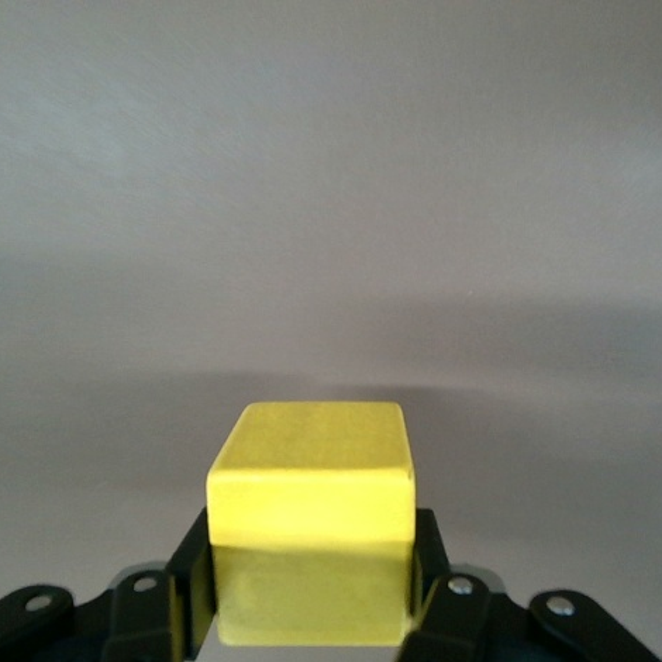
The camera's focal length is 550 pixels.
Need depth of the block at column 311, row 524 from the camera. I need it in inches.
5.1 inches.

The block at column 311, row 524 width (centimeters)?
4.9 centimeters.

